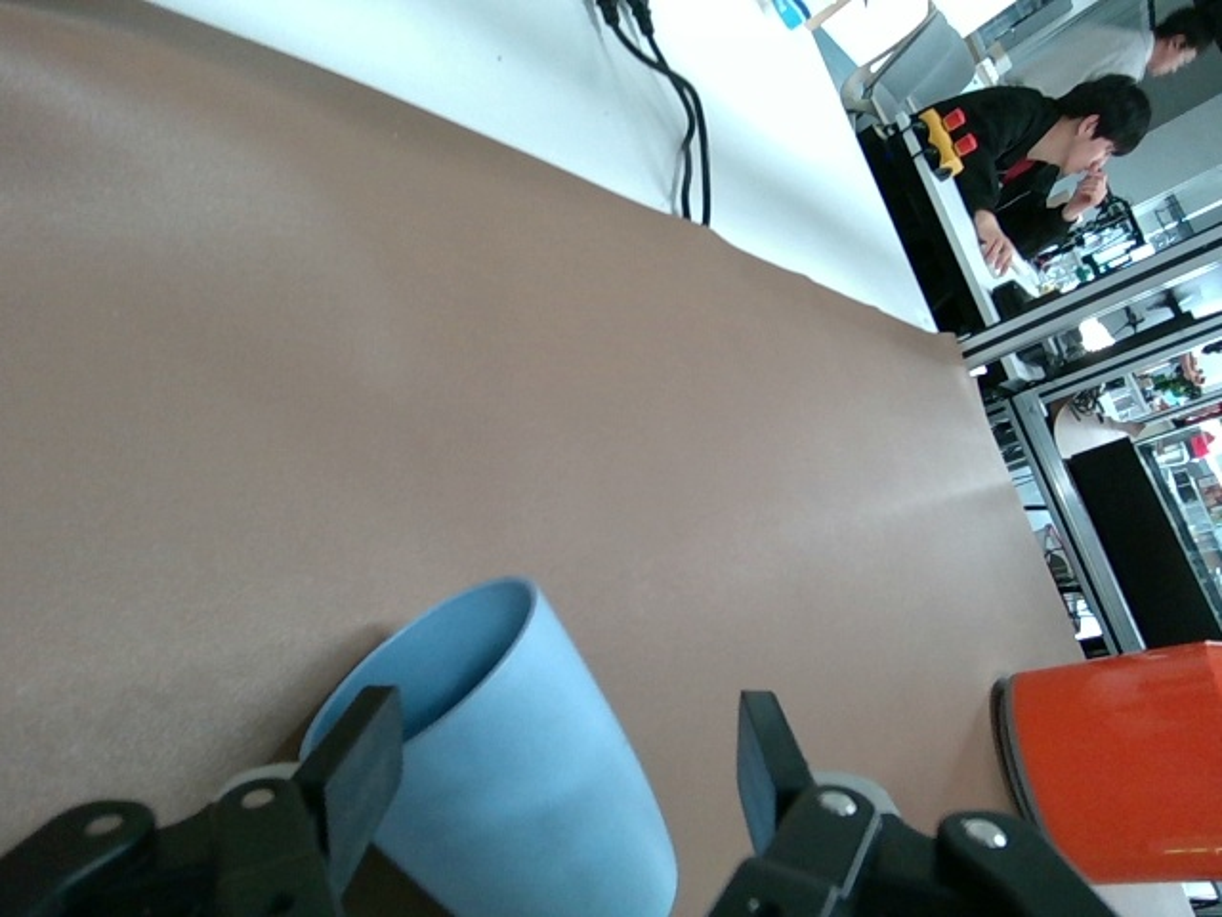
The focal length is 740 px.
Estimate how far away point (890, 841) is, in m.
0.109
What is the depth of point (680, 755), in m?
0.333
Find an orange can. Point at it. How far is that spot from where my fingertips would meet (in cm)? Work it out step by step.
Where the fingertips would meet: pixel (570, 746), depth ≈ 16.4 cm
Orange can: pixel (1110, 744), depth ≈ 58.3 cm
Ahead = object depth − fingertip depth = 58.3 − 16.4 = 41.9 cm
Right of the fingertips ≈ 40.3 cm
Down from the fingertips ≈ 15.8 cm
Distance = √(ahead² + right² + down²) = √(41.9² + 40.3² + 15.8²) = 60.2 cm
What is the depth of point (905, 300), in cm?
102.6
